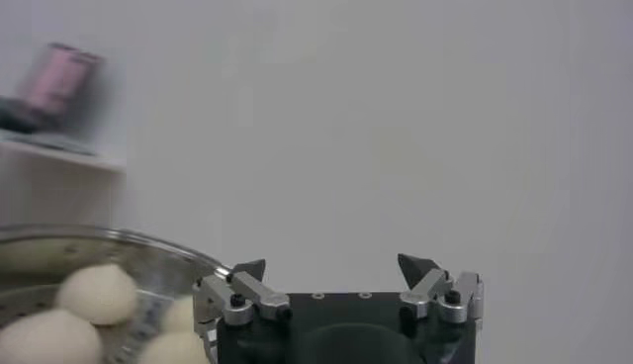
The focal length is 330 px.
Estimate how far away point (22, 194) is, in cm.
110.2
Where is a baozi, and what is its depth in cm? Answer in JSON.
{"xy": [96, 291], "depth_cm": 34.5}
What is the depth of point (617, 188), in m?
0.433
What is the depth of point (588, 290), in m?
0.420
